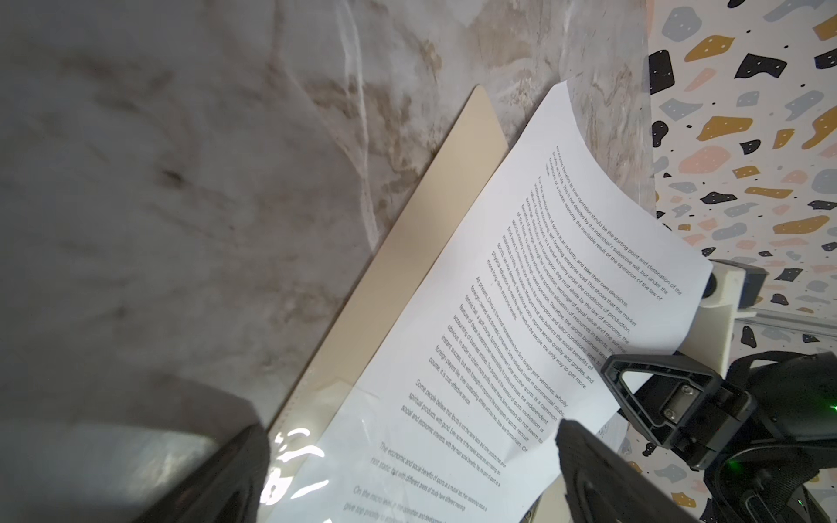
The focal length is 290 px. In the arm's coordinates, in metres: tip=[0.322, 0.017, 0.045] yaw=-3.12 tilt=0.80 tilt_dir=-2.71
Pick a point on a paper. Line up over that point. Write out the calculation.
Paper: pixel (559, 282)
Where the gripper would land: (349, 397)
Error right in the image ≈ 0.189 m
Error up in the image ≈ 0.020 m
Image right, in the arm's axes = (cos(yaw), sin(yaw)) = (cos(-3.12), sin(-3.12)) = (-1.000, -0.022)
Image up, in the arm's axes = (-sin(yaw), cos(yaw)) = (0.022, -1.000)
Move = error right * image right + error up * image up = 0.189 * (-1.000, -0.022) + 0.020 * (0.022, -1.000) = (-0.189, -0.024) m
Target = tip + move = (0.322, 0.017) + (-0.189, -0.024) = (0.133, -0.007) m
Length of the move = sqrt((-0.189)^2 + (-0.024)^2) = 0.191 m
Already lined up (within 0.02 m)? 0.191 >= 0.02, so no
